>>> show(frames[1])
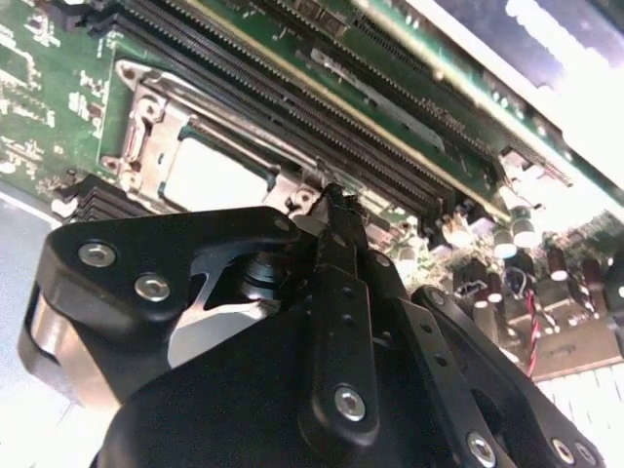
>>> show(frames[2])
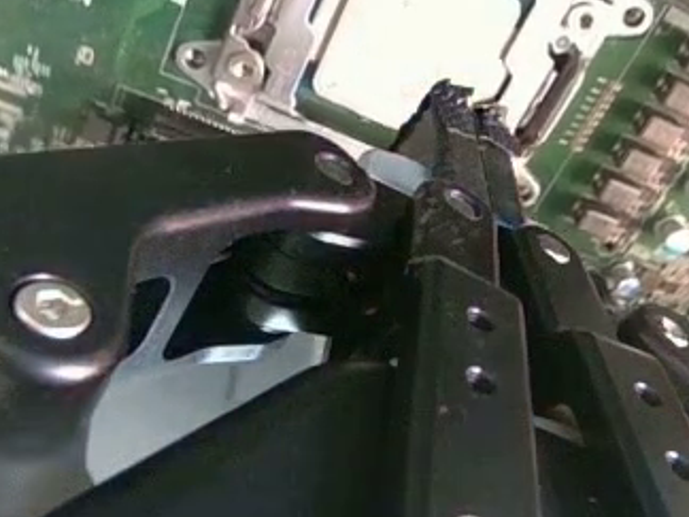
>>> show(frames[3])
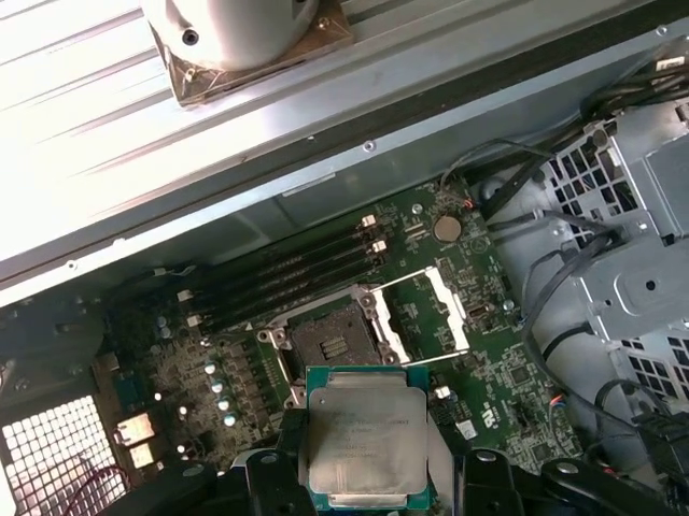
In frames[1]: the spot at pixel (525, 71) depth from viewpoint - 2 inches.
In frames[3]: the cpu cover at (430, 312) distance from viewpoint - 13 inches.
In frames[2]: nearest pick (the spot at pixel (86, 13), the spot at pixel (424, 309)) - The spot at pixel (424, 309).
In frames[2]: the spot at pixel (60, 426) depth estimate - 3 inches.
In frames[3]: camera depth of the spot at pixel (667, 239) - 10 inches.
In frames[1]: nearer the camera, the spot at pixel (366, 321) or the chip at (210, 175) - The spot at pixel (366, 321).
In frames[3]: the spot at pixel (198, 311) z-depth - 13 inches.
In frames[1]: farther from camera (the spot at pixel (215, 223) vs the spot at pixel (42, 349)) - The spot at pixel (215, 223).
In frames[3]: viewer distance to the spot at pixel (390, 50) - 14 inches.
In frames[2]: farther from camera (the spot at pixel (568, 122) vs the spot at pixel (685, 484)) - The spot at pixel (568, 122).
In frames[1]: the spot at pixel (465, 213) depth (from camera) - 5 inches.
